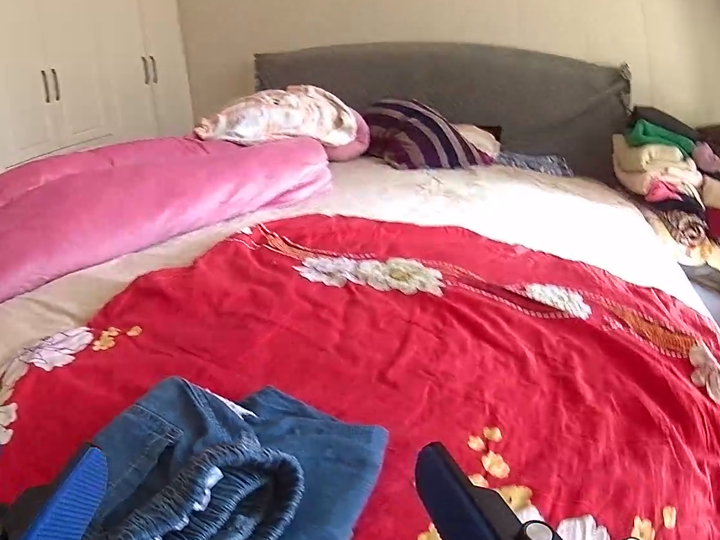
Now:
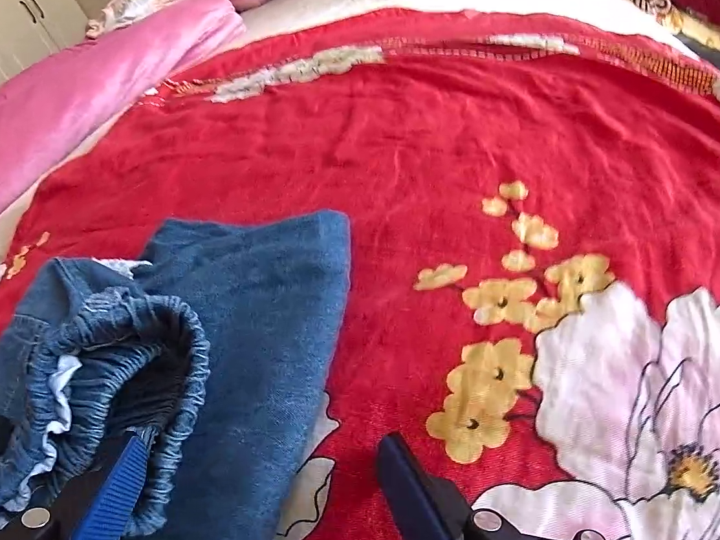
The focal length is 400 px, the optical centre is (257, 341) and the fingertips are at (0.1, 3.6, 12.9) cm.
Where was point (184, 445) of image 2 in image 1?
[278, 538]
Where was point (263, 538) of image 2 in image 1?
out of view
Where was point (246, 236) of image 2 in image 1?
[328, 426]
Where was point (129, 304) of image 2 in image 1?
[268, 453]
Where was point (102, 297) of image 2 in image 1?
[248, 440]
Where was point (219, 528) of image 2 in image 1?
out of view
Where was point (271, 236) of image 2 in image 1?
[343, 432]
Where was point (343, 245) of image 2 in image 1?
[381, 450]
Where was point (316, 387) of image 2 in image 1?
[350, 526]
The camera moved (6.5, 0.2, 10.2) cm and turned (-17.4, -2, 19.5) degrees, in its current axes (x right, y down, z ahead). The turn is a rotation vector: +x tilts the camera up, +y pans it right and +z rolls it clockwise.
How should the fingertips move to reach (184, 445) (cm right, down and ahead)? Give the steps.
Same point in image 1: (278, 538)
Lens distortion: too large to triangulate
Depth by eye ≈ 13.1 cm
Right of the camera ≈ -2.5 cm
Down from the camera ≈ 3.6 cm
Offset = (right, down, depth) - fingertips = (-2.5, 3.6, 13.1) - (0.1, 3.6, 12.9) = (-2.6, 0.0, 0.2) cm
Between the fingers? maybe
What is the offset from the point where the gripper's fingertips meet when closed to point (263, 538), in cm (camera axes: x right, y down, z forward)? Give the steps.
Same point in image 1: out of view, so can't triangulate
Depth by eye ≈ 11.2 cm
Right of the camera ≈ 0.2 cm
Down from the camera ≈ 6.1 cm
Offset = (right, down, depth) - fingertips = (0.2, 6.1, 11.2) - (0.1, 3.6, 12.9) = (0.1, 2.5, -1.7) cm
Between the fingers? no
